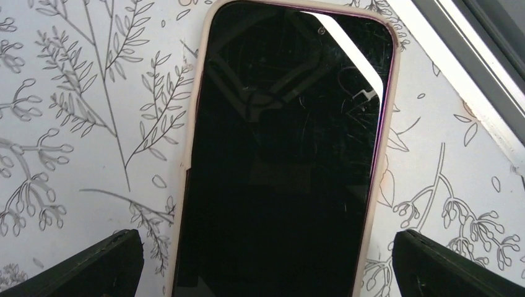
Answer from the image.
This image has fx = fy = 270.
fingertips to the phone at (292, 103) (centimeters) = 5.3
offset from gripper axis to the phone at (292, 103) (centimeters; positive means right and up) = [0.9, 4.3]
